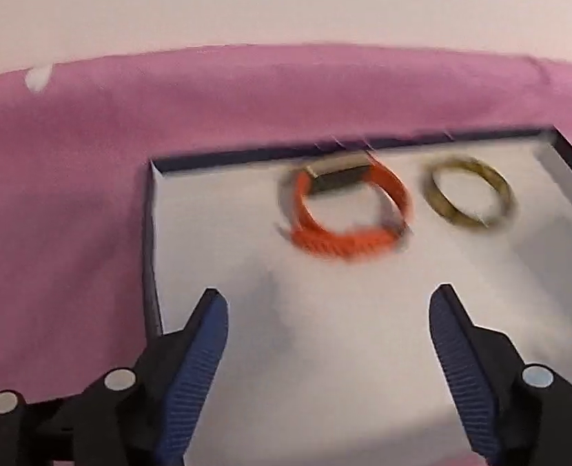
Q1. What's the z-distance of the surface at column 222, row 400 from the camera, in cm? No need to be exact.
A1. The surface at column 222, row 400 sits about 18 cm away.

Q2. What's the camera's distance to the surface at column 393, row 101, in cm? No need to be exact.
A2. It's 32 cm away.

Q3. Camera-to-surface at column 236, row 125 range, in cm? No need to be exact.
A3. I'd say 31 cm.

Q4. The surface at column 393, row 101 to the surface at column 236, row 125, how far, in cm? No need to be exact.
A4. 13 cm

Q5. From the camera, how far is the surface at column 551, row 233, in cm? No need to be exact.
A5. I'd say 25 cm.

